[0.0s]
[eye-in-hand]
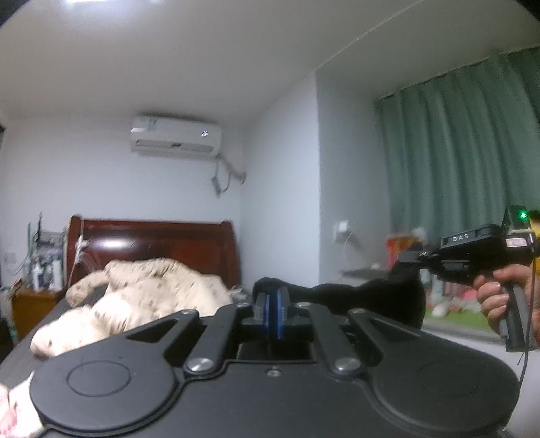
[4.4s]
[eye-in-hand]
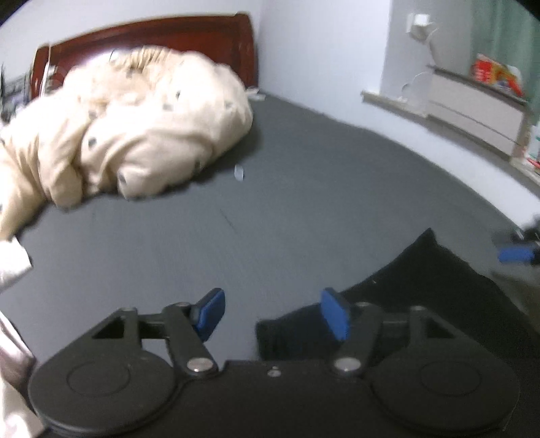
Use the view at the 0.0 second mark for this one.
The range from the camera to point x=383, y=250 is 153cm.
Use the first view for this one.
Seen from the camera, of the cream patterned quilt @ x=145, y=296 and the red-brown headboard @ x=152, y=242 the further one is the red-brown headboard.
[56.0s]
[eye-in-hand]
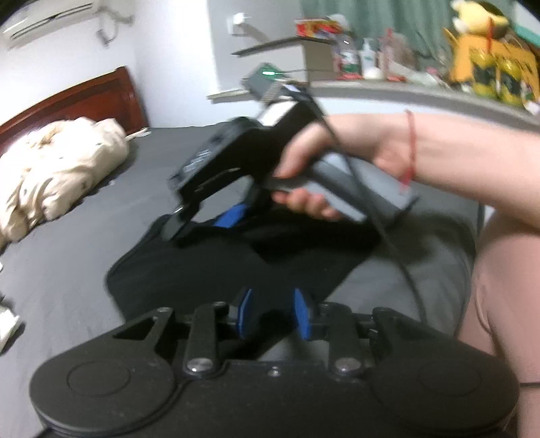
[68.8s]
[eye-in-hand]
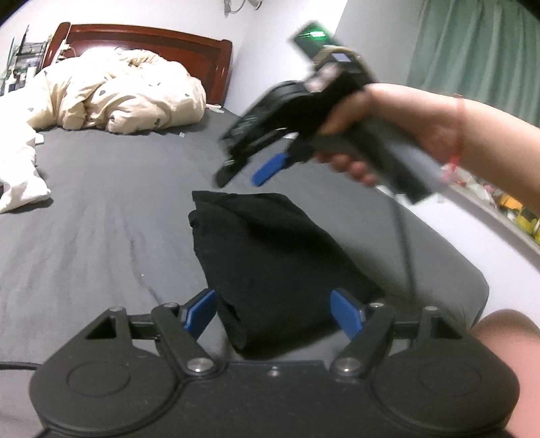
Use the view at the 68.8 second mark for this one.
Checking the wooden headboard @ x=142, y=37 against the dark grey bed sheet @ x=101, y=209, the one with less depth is the dark grey bed sheet.
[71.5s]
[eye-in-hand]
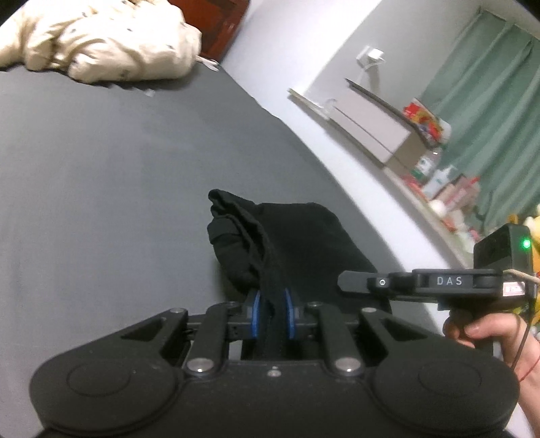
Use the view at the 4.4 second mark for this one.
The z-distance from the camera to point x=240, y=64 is 135cm.
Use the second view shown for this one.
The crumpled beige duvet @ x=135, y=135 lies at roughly 34cm from the camera.
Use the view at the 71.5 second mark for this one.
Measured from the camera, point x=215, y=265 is 27cm away.
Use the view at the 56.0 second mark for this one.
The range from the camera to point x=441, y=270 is 21cm.
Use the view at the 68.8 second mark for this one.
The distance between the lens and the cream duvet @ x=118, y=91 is 51cm.
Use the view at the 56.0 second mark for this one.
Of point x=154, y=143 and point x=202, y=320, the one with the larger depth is point x=154, y=143.
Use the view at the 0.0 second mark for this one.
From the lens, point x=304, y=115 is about 145cm away.
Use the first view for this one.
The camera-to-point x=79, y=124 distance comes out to 159cm.
